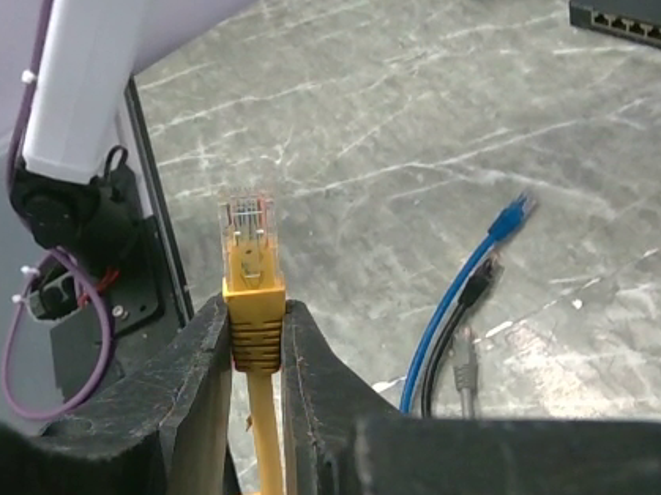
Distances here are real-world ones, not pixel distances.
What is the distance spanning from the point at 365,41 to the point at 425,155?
0.555 feet

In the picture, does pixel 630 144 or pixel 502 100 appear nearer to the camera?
pixel 630 144

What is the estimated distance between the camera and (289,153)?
1.876 feet

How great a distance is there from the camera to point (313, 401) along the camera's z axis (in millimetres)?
85

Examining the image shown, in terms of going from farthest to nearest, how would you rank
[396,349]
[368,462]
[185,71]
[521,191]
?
1. [185,71]
2. [521,191]
3. [396,349]
4. [368,462]

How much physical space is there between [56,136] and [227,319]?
0.355 meters

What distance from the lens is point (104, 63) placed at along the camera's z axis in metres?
0.384

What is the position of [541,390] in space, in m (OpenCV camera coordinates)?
(0.128, 0.087, 0.390)

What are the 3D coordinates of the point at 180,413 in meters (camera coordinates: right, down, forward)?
(-0.019, 0.021, 0.079)

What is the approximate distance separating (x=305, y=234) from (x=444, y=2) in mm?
275

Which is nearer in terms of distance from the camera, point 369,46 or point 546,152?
point 546,152

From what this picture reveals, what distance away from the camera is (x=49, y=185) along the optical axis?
0.460 m

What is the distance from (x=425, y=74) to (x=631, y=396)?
1.051ft

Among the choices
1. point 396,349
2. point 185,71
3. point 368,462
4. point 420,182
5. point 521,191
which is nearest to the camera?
point 368,462

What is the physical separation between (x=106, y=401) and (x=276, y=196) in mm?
471

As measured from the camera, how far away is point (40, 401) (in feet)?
1.702

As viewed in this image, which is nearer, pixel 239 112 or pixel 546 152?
pixel 546 152

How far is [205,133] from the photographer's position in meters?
0.632

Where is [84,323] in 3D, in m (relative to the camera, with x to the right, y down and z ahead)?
(-0.222, 0.069, 0.543)

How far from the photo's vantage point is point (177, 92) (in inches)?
27.07

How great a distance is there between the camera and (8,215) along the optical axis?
67.6 centimetres

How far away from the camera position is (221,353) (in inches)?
4.48

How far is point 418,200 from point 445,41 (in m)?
0.177
